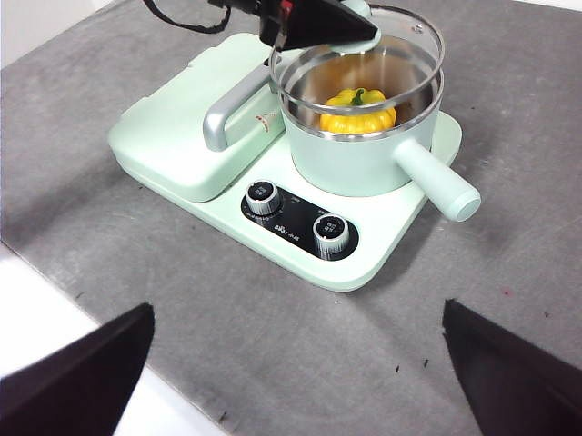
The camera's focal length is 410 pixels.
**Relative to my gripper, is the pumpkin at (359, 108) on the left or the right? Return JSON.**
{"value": "right"}

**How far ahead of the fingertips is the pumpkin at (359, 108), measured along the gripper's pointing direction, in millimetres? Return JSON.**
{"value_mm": 263}

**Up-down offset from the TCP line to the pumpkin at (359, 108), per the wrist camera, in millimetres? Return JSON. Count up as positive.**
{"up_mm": 31}

